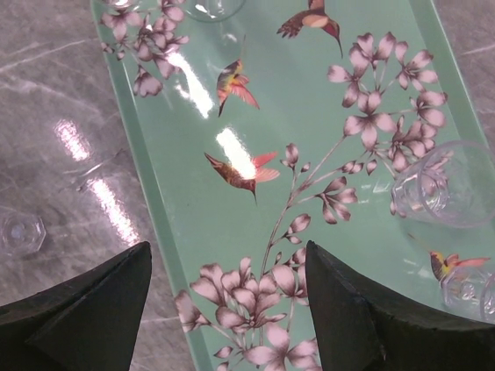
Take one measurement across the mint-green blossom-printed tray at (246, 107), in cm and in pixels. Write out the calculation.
True size ~ 30.9 cm
Opposite edges: (151, 214), (477, 121)
Size in the image = sqrt((477 - 151)**2 + (214 - 121)**2) = 339 px
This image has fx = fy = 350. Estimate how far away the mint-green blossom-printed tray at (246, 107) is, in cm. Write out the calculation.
Depth = focal length * true size / size in the image = 350 * 30.9 / 339 = 31.9 cm
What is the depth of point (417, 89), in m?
0.324
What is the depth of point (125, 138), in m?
0.342
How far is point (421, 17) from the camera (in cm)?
32.5
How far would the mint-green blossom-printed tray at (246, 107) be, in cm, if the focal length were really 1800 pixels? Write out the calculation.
Depth = focal length * true size / size in the image = 1800 * 30.9 / 339 = 164.1 cm
